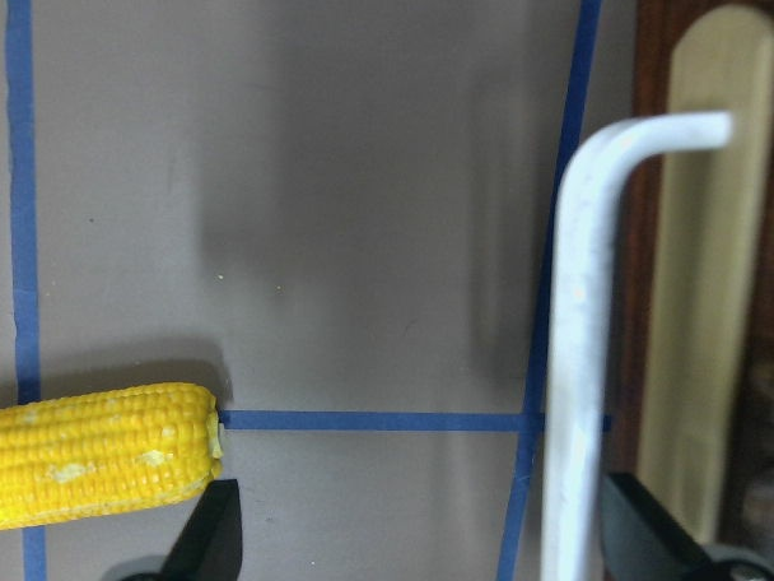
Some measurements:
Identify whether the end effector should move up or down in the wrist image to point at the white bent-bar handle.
Needs to go up.
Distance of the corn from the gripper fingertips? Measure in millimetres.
129mm, roughly.
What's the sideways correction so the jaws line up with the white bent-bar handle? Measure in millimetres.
Something like 36mm to the right.
